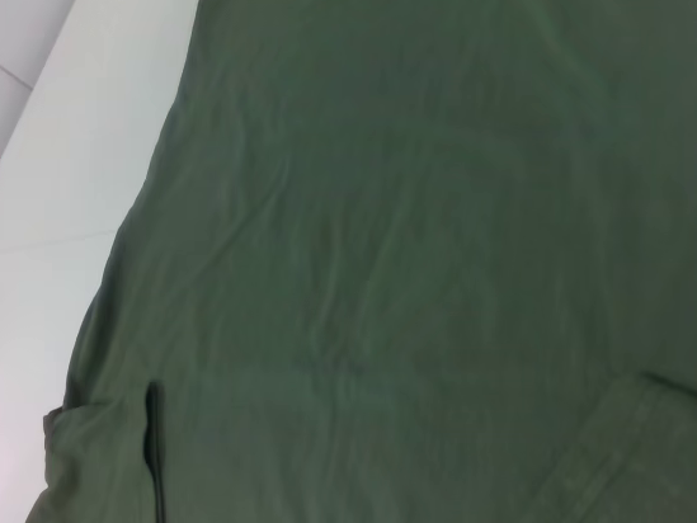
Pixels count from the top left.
The depth of pixel (164,57) is 73.8 centimetres.
Seen from the camera, pixel (686,311) lies at a depth of 30.8 centimetres.
Comparing how far pixel (154,441) and pixel (8,359) are from the camera, the farther is pixel (8,359).
